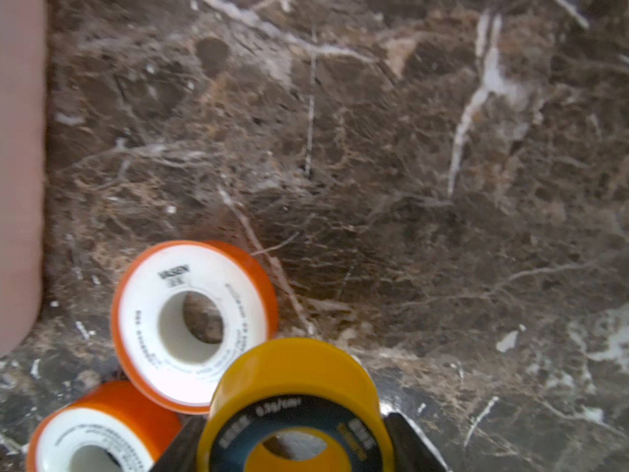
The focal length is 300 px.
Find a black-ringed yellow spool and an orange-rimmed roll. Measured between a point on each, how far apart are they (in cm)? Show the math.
Black-ringed yellow spool: pixel (295, 385), depth ≈ 7.3 cm
Orange-rimmed roll: pixel (175, 367), depth ≈ 13.3 cm
Gap across the image ≈ 5.6 cm
Depth gap = 13.3 - 7.3 = 6.0 cm
Straight-line distance = √(gap across the image² + depth gap²) = √(5.6² + 6.0²) = 8.2 cm
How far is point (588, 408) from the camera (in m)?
0.134
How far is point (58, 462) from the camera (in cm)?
14.6
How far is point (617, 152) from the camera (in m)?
0.122
